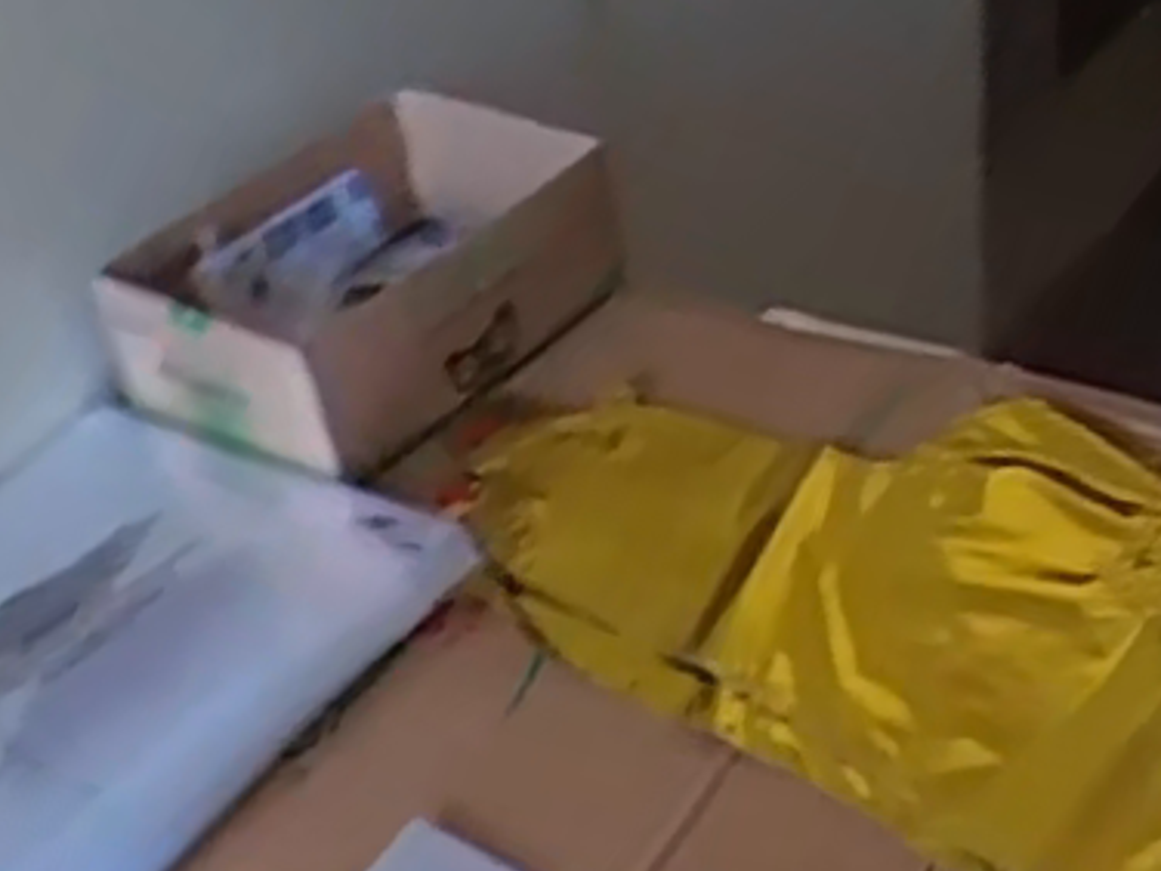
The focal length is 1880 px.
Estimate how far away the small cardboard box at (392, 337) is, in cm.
80.5
